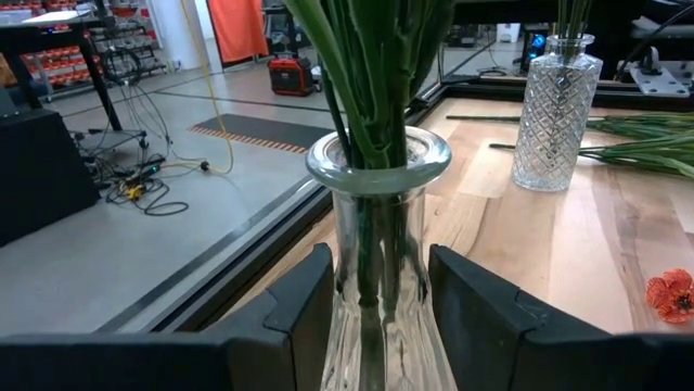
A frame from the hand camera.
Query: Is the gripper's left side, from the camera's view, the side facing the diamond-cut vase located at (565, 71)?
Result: no
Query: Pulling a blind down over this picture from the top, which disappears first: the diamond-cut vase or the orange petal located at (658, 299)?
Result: the diamond-cut vase
